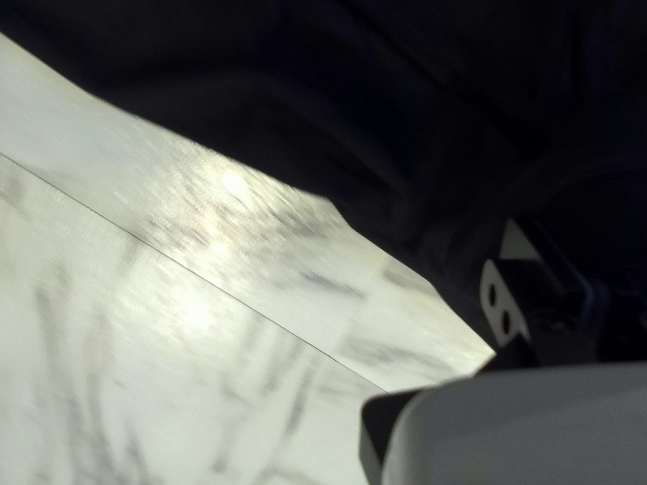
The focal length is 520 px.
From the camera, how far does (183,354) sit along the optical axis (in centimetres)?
31.1

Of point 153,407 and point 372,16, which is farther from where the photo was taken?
point 153,407

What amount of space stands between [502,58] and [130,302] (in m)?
0.239

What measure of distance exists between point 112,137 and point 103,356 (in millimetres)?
139

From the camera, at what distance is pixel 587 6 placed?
0.621 feet

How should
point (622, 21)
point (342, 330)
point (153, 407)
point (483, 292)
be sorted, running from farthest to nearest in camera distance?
point (153, 407)
point (342, 330)
point (622, 21)
point (483, 292)

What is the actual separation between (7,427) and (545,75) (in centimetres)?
40.8

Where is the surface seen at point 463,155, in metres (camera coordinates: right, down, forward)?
(0.059, -0.036, 0.220)

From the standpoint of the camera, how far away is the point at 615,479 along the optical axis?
61mm

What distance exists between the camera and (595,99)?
19.2 centimetres

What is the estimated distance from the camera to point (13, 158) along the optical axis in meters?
0.308

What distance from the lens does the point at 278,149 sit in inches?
9.65

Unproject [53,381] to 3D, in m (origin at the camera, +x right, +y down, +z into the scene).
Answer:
(-0.181, 0.094, 0.347)

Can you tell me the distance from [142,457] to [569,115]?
320 mm

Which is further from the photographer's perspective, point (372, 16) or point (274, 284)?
point (274, 284)

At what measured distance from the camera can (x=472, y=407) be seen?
72 mm

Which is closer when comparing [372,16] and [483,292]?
[483,292]

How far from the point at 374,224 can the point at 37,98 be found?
202 mm

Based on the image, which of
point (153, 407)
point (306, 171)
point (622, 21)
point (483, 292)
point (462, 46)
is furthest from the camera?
point (153, 407)

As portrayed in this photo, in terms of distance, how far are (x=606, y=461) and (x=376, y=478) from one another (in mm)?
37

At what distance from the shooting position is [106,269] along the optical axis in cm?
31.0

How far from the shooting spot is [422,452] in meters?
0.067

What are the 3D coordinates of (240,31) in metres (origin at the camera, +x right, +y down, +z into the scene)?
(-0.037, -0.094, 0.236)
